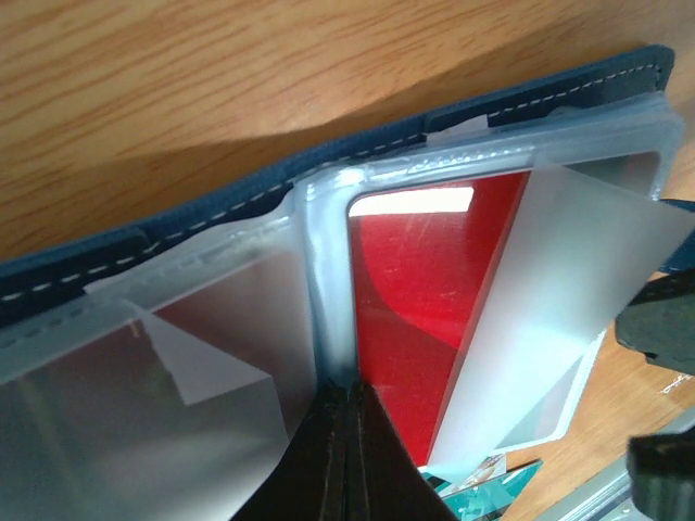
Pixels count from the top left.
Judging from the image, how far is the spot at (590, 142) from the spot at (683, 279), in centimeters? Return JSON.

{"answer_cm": 4}

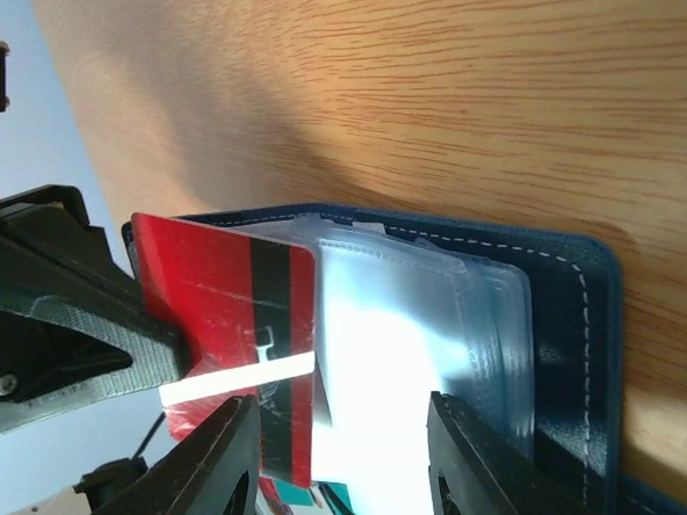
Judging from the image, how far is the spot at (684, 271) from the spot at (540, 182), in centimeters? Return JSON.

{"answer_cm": 2}

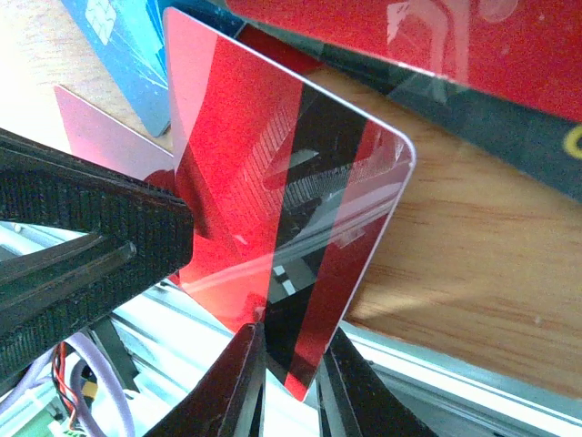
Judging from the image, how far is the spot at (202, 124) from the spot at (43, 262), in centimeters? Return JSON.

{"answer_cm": 5}

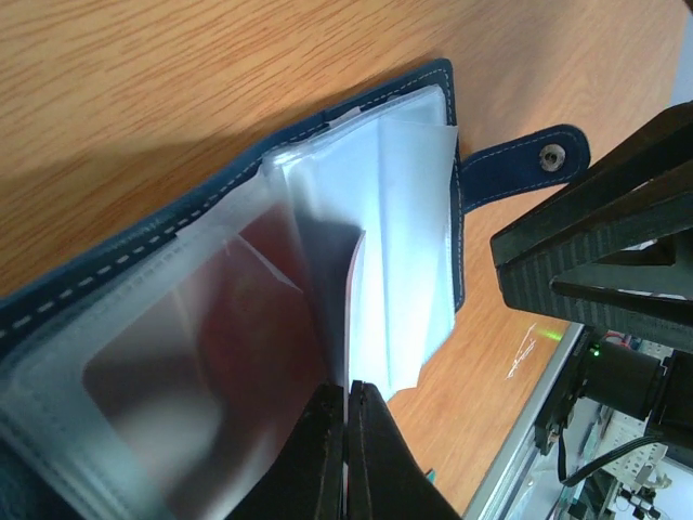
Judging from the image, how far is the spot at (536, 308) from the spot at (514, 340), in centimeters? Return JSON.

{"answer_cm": 16}

